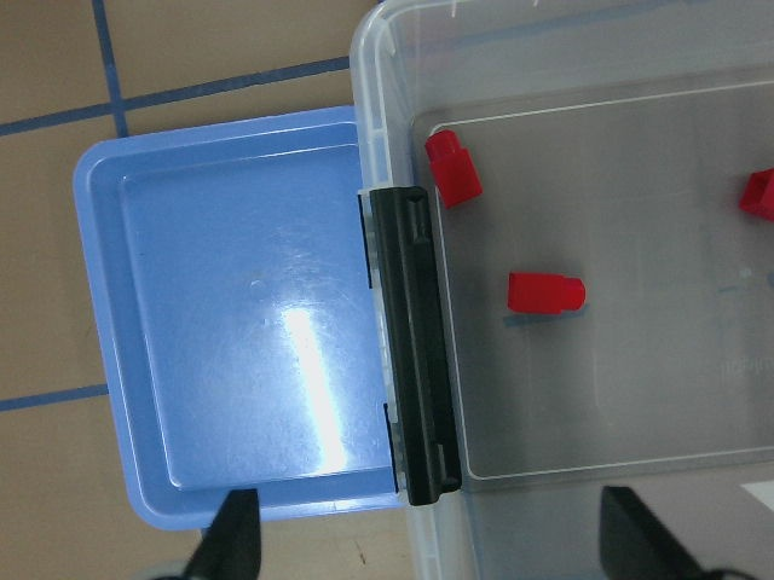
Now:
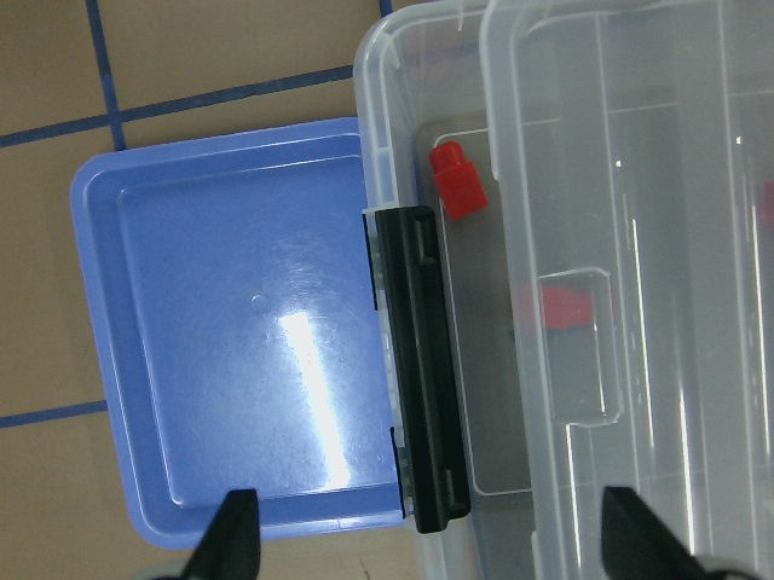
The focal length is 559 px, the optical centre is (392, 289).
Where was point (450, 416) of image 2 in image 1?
[442, 391]
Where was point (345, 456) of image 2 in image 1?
[341, 440]
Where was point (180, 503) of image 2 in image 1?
[179, 485]
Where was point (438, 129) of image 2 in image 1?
[434, 119]
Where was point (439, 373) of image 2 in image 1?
[432, 350]
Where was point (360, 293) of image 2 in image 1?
[357, 279]
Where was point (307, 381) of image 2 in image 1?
[305, 365]
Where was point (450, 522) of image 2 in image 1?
[442, 496]
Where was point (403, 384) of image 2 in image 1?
[396, 360]
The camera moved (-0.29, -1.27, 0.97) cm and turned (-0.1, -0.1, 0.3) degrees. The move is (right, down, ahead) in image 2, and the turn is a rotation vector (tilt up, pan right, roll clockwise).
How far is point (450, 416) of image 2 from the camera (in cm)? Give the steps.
Match in image 1: (442, 391)
Lens distortion: small
Without the rotation = (442, 391) rotated by (0.1, 0.1, -0.3) degrees = (443, 390)
Disparity in y = 390 - 416 = -26 px
Pixels from centre = 390 - 289 = 101 px
Depth = (focal length × move down - pixels from centre × move ahead) / disparity = (559 × (-1.27) - 101 × 0.97) / (-26) = (-709.93 - 97.97) / (-26) = -807.9 / (-26) = 31.1 cm
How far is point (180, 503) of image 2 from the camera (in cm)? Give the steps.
Match in image 1: (179, 485)
Lens distortion: small
Without the rotation = (179, 485) rotated by (0.1, 0.1, -0.3) degrees = (181, 485)
Disparity in y = 485 - 503 = -18 px
Pixels from centre = 485 - 289 = 196 px
Depth = (focal length × move down - pixels from centre × move ahead) / disparity = (559 × (-1.27) - 196 × 0.97) / (-18) = (-709.93 - 190.12) / (-18) = -900.05 / (-18) = 50.0 cm
